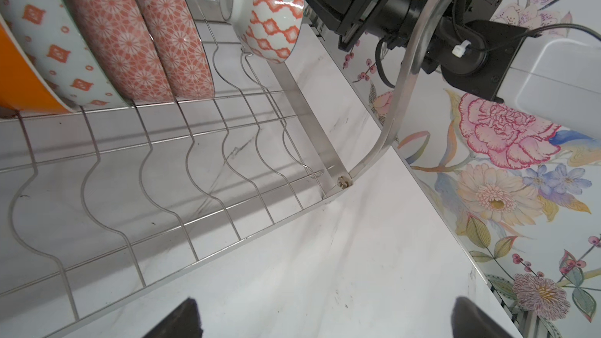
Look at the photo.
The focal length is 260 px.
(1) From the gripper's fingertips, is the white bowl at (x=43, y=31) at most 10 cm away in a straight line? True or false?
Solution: False.
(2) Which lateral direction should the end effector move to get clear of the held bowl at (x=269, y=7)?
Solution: Right.
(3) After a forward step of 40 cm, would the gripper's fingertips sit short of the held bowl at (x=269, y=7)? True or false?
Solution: False.
